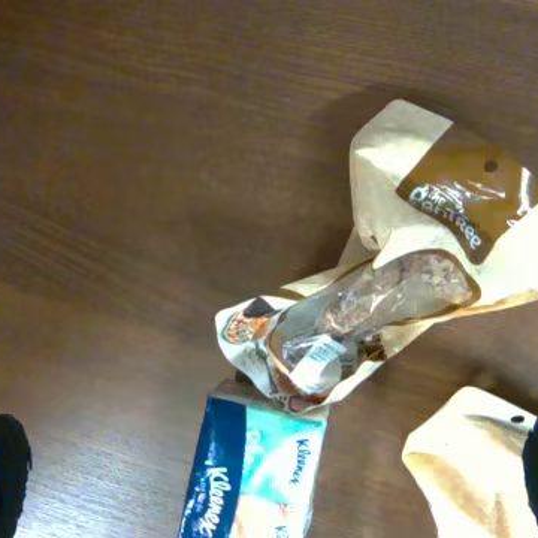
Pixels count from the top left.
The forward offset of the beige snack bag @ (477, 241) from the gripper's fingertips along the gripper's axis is 8 inches.
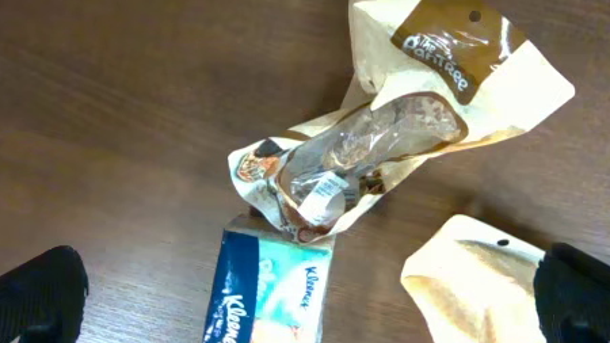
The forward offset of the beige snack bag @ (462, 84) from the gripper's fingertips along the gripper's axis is 8 inches.
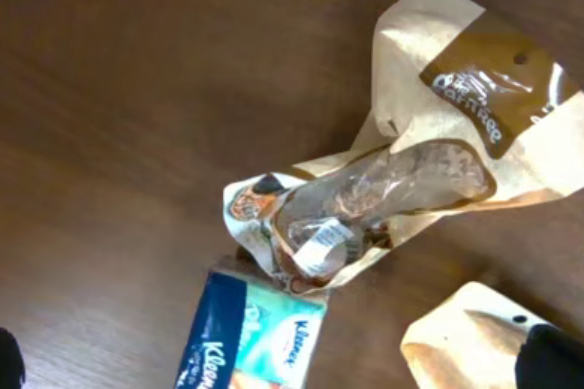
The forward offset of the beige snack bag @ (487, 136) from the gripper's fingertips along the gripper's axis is 8 inches.
